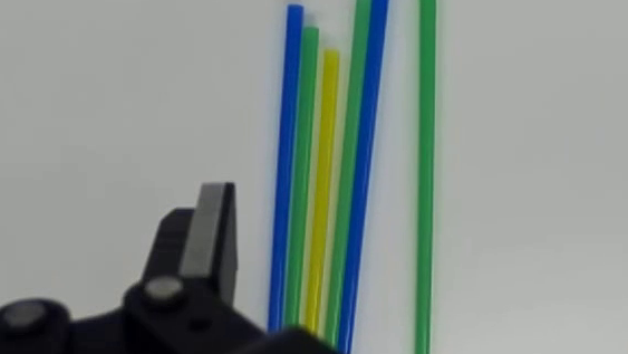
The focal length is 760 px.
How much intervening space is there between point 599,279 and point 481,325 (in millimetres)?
69

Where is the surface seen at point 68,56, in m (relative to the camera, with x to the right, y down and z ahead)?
(-0.126, -0.062, 0.384)

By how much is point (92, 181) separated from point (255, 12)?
0.423ft

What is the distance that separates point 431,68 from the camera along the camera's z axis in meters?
0.39

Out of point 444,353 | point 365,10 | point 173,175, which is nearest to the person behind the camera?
point 365,10

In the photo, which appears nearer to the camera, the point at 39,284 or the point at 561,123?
the point at 561,123

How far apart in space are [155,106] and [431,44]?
0.14m

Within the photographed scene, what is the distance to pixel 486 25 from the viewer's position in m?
0.38

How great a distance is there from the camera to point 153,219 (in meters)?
0.42

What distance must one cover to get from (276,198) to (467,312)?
0.13 metres

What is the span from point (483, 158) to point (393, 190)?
0.165ft

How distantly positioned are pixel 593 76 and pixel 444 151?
83mm

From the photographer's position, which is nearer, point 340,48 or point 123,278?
point 340,48

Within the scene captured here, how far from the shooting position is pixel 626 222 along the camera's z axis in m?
0.42

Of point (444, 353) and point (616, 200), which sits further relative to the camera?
point (444, 353)

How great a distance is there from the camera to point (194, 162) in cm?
40.6

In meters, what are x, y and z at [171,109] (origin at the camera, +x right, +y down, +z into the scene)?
(-0.075, -0.035, 0.395)

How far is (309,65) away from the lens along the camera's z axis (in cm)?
38.5

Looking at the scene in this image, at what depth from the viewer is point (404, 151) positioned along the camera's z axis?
1.325 ft

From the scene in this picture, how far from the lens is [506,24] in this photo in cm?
37.7

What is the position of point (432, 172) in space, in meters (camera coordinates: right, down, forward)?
(0.062, -0.003, 0.407)

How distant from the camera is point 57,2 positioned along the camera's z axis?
37.4 centimetres

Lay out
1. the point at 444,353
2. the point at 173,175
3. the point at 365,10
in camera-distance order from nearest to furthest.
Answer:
the point at 365,10, the point at 173,175, the point at 444,353
